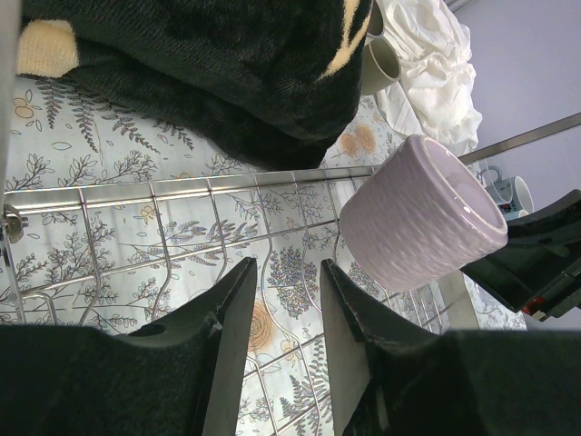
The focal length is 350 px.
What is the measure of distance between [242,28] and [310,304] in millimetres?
230

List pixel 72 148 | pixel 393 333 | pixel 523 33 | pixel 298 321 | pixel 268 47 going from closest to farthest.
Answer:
pixel 393 333, pixel 268 47, pixel 72 148, pixel 298 321, pixel 523 33

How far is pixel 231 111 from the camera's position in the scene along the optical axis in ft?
0.868

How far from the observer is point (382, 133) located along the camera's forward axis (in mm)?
486

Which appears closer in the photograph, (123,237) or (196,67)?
(196,67)

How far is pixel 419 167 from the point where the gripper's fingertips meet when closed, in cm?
12.6

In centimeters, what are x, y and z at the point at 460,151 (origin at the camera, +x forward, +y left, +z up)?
(58.1, -27.9, 12.1)

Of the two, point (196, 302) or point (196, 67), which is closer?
point (196, 302)

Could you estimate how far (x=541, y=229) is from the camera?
0.295 metres

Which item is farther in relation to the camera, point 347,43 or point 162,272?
point 162,272

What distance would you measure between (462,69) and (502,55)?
243 millimetres

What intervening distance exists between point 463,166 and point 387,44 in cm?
24.9

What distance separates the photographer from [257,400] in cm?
26.6

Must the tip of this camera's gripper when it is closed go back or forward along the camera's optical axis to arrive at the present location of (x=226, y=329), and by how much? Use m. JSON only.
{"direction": "back", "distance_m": 0.059}

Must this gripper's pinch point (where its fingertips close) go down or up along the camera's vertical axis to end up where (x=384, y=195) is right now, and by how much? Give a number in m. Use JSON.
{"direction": "up", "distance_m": 0.038}

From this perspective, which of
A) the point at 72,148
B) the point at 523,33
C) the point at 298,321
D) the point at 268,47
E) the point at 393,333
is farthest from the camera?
the point at 523,33

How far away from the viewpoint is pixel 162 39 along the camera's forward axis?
184 millimetres

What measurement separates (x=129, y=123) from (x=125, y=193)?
5.4 centimetres

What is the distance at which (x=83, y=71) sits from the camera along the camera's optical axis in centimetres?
20.7

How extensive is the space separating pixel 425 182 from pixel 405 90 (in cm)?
34.7

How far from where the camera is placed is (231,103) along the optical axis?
25.6 cm

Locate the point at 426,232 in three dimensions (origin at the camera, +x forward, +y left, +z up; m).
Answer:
(0.228, -0.087, -0.005)

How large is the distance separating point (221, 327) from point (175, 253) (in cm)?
18.2

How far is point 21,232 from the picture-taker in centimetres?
19.7

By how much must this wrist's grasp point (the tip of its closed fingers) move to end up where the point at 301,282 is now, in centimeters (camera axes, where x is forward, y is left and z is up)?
(17.5, -1.2, -3.5)

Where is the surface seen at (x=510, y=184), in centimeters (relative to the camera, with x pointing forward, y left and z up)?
(52.9, -33.0, 5.9)

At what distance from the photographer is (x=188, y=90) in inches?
9.44
